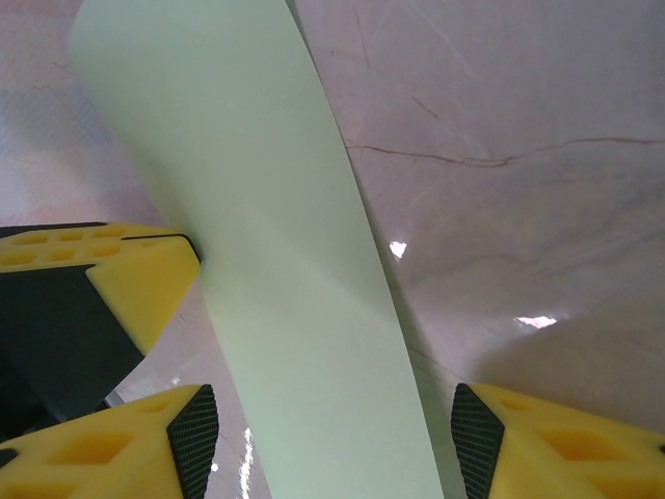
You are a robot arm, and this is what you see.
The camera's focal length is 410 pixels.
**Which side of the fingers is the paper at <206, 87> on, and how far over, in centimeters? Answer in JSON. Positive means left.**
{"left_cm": 3.8}

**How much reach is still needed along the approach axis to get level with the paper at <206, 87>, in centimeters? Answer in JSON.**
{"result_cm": 6.4}

